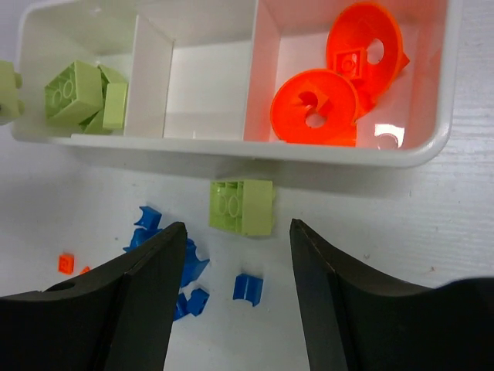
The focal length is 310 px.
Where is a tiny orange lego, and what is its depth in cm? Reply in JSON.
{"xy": [66, 263], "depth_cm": 27.7}
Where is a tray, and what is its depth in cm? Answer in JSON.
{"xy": [440, 131], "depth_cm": 10.7}
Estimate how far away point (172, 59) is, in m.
0.232
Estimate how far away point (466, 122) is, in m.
0.155
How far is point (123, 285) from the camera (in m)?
0.076
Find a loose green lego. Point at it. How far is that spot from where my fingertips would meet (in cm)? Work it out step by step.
Where the fingertips would meet: pixel (237, 227), depth ≈ 14.9 cm
Loose green lego: pixel (241, 206), depth ≈ 18.2 cm
Ahead = object depth − fingertip depth = 18.2 − 14.9 = 3.3 cm
Right of the fingertips ≈ 0.1 cm
Down from the fingertips ≈ -0.8 cm
Straight-line distance = √(ahead² + right² + down²) = √(3.3² + 0.1² + (-0.8)²) = 3.4 cm
